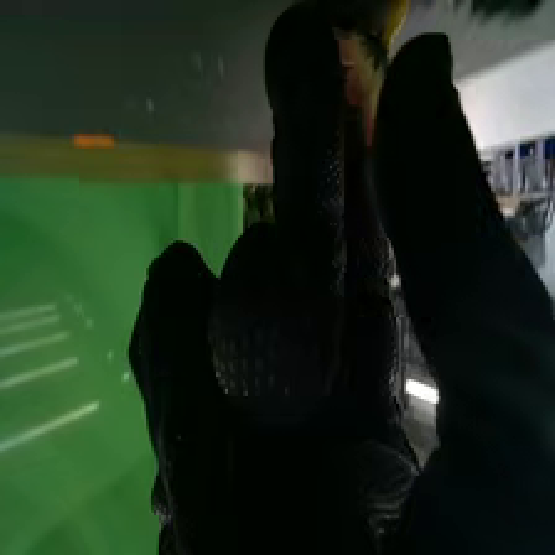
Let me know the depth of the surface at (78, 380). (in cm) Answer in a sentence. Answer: The camera is separated from the surface at (78, 380) by 100.1 cm.
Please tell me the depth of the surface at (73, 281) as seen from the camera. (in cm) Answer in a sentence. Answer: The estimated depth of the surface at (73, 281) from the camera is 98.1 cm.
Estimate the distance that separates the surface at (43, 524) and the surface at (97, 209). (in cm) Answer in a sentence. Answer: The distance from the surface at (43, 524) to the surface at (97, 209) is 62.7 cm.
